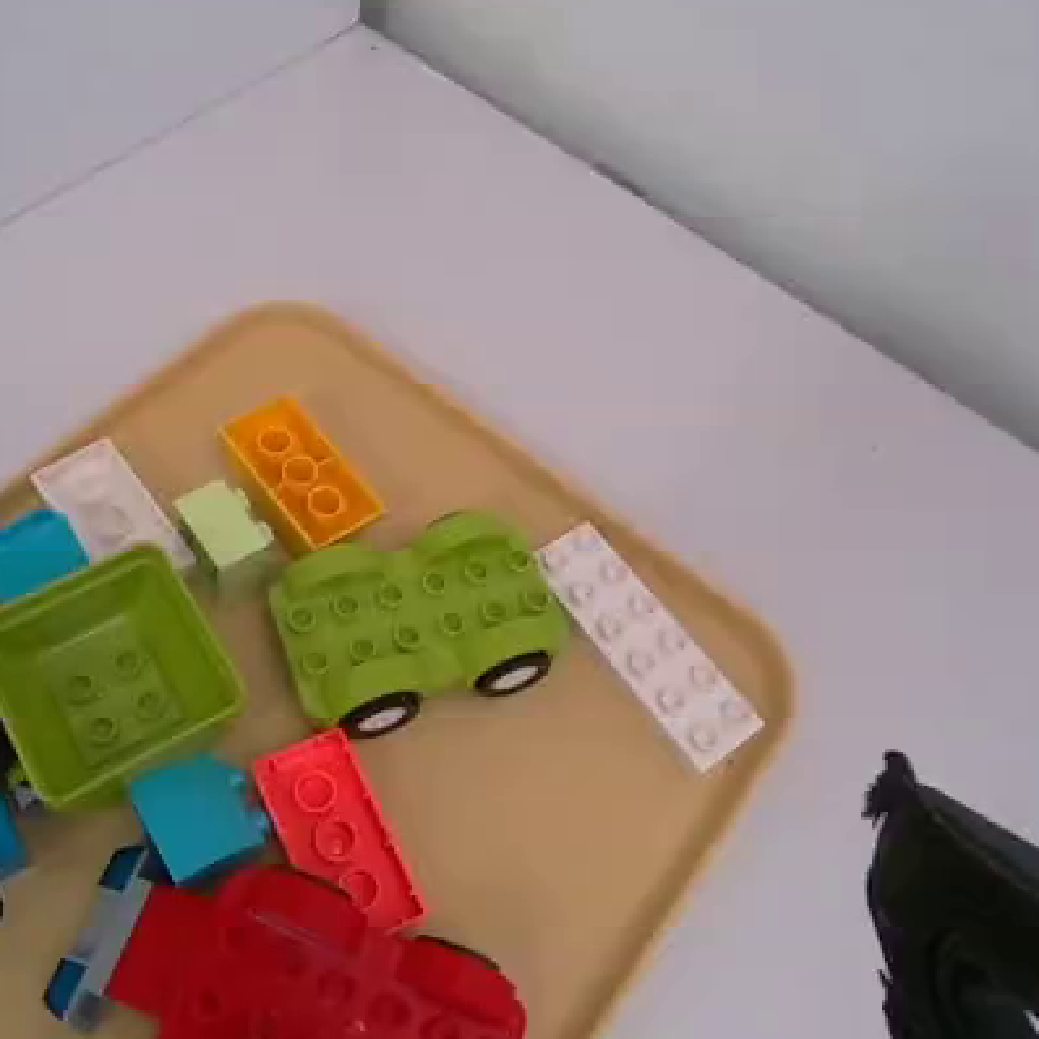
Which one is farther, camera-wise: the red car at (332, 993) or the small pale green brick at (225, 523)?
Options: the red car | the small pale green brick
the small pale green brick
Tell me the actual length of the white brick at (646, 648).
Options: 96 mm | 50 mm
96 mm
Depth estimate for the orange brick at (301, 476), please.
Options: 379 mm | 214 mm
379 mm
